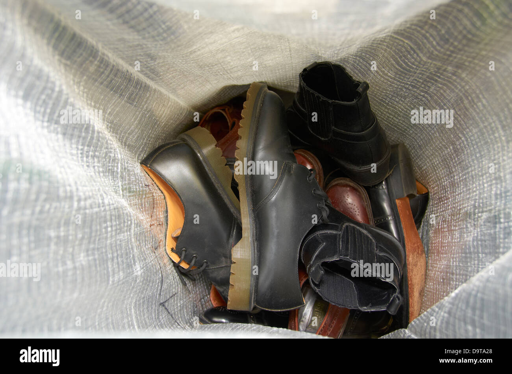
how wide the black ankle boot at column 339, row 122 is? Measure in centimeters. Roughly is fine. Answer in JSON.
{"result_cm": 11}
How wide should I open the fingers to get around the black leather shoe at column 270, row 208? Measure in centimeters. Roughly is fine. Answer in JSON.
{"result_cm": 11}
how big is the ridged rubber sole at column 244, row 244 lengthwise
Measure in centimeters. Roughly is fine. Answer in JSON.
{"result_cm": 28}
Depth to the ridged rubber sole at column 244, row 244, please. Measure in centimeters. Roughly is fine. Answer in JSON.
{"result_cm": 46}
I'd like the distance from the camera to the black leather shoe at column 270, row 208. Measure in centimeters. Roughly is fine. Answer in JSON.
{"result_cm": 48}
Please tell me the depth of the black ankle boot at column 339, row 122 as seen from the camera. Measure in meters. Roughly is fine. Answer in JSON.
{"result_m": 0.47}
